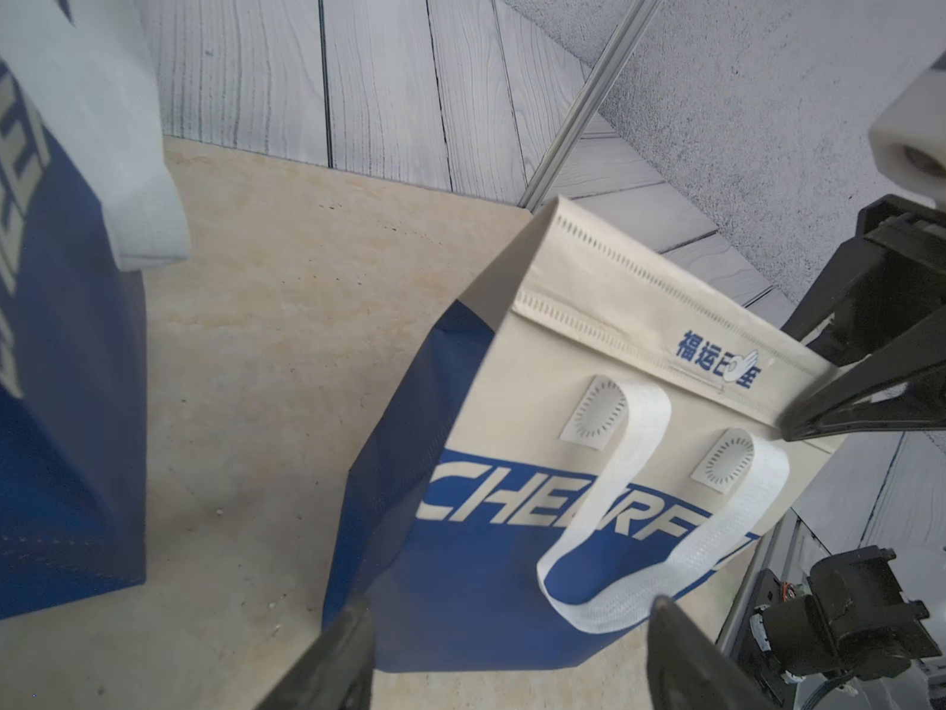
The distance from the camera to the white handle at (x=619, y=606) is 21.3 centimetres.
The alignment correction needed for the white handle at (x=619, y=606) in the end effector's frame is 6.2 centimetres right and 10.8 centimetres down.
